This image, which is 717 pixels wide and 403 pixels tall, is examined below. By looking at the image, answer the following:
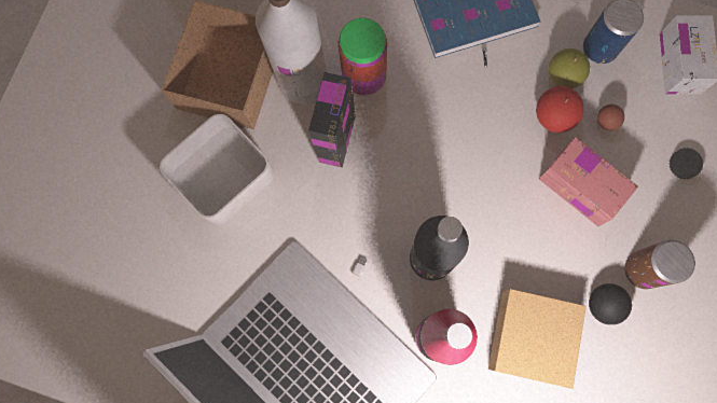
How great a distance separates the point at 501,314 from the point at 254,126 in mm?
529

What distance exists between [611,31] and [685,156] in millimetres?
256

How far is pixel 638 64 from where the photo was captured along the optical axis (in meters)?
1.18

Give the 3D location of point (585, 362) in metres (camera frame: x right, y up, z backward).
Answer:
(0.372, -0.263, -1.076)

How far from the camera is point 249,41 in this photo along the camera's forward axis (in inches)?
47.57

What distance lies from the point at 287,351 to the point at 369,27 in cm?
53.5

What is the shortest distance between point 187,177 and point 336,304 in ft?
1.11

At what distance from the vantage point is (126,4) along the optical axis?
4.047 ft

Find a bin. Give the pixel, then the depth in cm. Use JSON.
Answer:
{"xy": [219, 66], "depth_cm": 120.0}

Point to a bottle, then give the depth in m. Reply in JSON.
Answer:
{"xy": [438, 247], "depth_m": 0.889}

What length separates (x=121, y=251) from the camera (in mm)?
1139

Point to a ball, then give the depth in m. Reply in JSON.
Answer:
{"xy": [610, 116], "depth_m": 1.116}

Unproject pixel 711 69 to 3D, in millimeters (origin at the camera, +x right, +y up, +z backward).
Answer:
(593, 222, -1098)

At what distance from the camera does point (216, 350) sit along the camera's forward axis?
1.09 meters

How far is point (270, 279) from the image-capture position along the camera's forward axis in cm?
110.9

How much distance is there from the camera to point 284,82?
3.607 feet

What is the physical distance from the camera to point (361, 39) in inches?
41.18

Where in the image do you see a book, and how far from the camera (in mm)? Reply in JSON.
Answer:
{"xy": [474, 7], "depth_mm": 1191}
